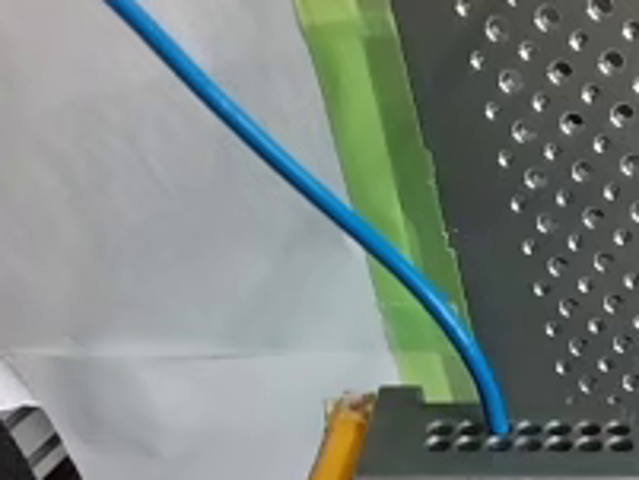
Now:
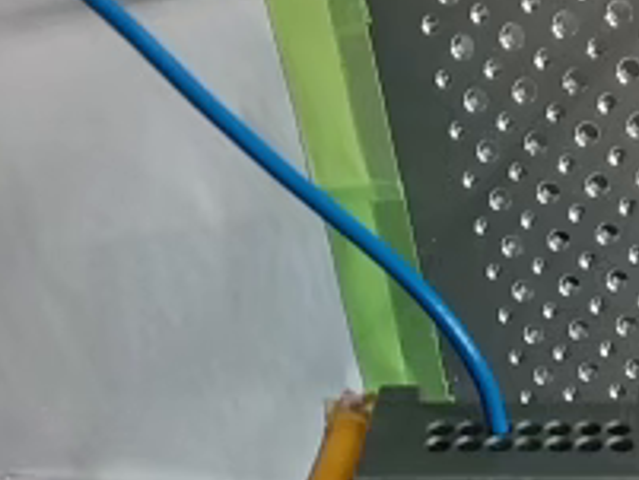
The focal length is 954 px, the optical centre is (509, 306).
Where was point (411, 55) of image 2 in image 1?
out of view
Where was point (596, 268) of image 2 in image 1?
[602, 105]
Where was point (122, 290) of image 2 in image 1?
[112, 152]
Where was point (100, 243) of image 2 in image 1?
[86, 100]
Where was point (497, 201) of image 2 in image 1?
[497, 36]
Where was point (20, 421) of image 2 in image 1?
[18, 296]
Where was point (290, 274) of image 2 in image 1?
[284, 126]
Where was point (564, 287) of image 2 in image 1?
[568, 128]
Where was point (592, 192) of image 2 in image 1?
[598, 20]
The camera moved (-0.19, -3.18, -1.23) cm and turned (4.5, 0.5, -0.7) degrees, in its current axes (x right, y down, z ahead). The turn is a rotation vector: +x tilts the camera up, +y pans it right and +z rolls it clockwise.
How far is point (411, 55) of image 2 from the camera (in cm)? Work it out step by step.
In image 1: out of view, so can't triangulate
Depth by eye ≈ 36.3 cm
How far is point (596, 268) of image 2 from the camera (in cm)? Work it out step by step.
In image 1: (602, 105)
Lens distortion: small
Corrected for the turn = (602, 105) rotated by (-4.5, -0.5, 0.7) degrees = (594, 183)
Shift in y = 183 − 268 = -85 px
Pixels from centre = 183 − 306 = -123 px
Depth = (focal length × move down − pixels from centre × move ahead) ÷ shift = (954 × (-3.18) − (-123) × (-1.23)) ÷ (-85) = (-3033.72 − 151.29) ÷ (-85) = -3185.01 ÷ (-85) = 37.5 cm
